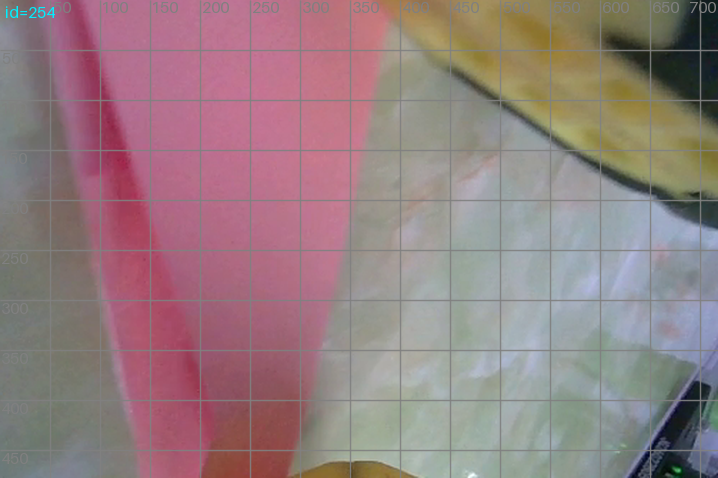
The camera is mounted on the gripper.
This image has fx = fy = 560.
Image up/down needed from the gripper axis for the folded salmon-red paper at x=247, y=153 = up
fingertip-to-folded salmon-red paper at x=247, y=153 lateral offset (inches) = 0.5 to the left
